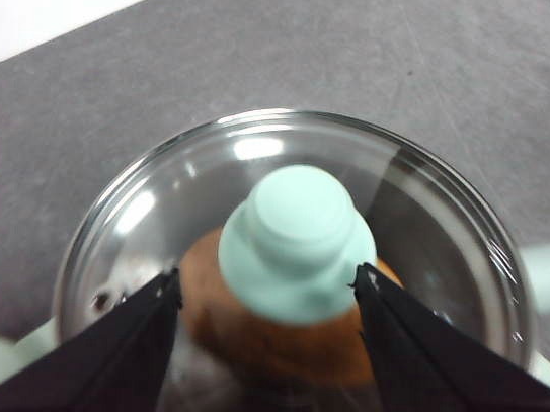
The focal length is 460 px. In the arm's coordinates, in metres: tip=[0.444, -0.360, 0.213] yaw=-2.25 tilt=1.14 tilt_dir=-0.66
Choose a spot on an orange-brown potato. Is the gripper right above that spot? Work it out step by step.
Orange-brown potato: at (277, 345)
Going straight down, the gripper lands at: (275, 306)
Offset right in the picture ≈ 0.000 m
Offset up in the picture ≈ -0.003 m
Picture right, in the arm's axes = (cos(yaw), sin(yaw)) = (cos(-2.25), sin(-2.25)) = (-0.628, -0.778)
Picture up, in the arm's axes = (-sin(yaw), cos(yaw)) = (0.778, -0.628)
Move = offset right × picture right + offset up × picture up = 0.000 × (-0.628, -0.778) + (-0.003) × (0.778, -0.628) = (-0.002, 0.002) m
Target = tip + move = (0.444, -0.360) + (-0.002, 0.002) = (0.442, -0.358) m
Distance to move = √((-0.002)² + 0.002²) = 0.003 m
Lined up (within 0.02 m)? 0.003 < 0.02, so yes
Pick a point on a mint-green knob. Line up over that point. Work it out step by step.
Mint-green knob: at (292, 241)
Going straight down, the gripper lands at: (275, 306)
Offset right in the picture ≈ 0.005 m
Offset up in the picture ≈ 0.008 m
Picture right, in the arm's axes = (cos(yaw), sin(yaw)) = (cos(-2.25), sin(-2.25)) = (-0.628, -0.778)
Picture up, in the arm's axes = (-sin(yaw), cos(yaw)) = (0.778, -0.628)
Move = offset right × picture right + offset up × picture up = 0.005 × (-0.628, -0.778) + 0.008 × (0.778, -0.628) = (0.003, -0.009) m
Target = tip + move = (0.444, -0.360) + (0.003, -0.009) = (0.447, -0.369) m
Distance to move = √(0.003² + (-0.009)²) = 0.009 m
Lined up already (within 0.02 m)? 0.009 < 0.02, so yes
